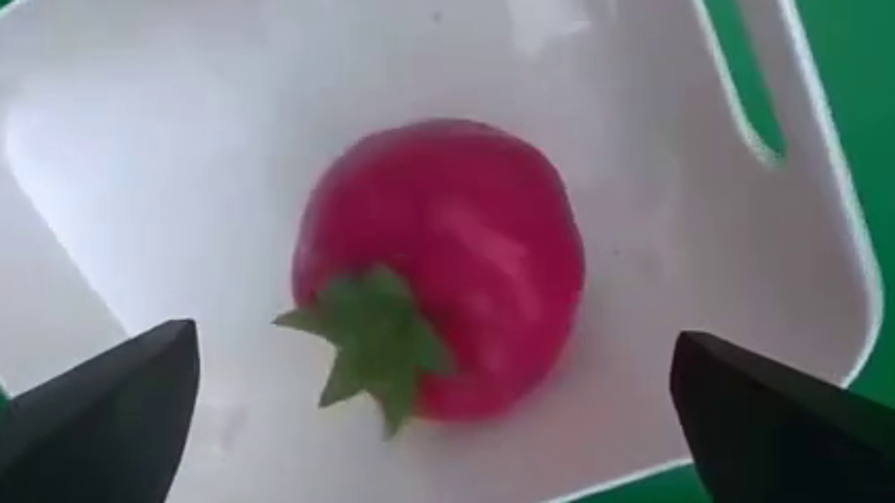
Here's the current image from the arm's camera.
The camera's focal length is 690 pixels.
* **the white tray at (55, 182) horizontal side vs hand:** left
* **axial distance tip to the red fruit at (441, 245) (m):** 0.040
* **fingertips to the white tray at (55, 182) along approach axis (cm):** 11.1
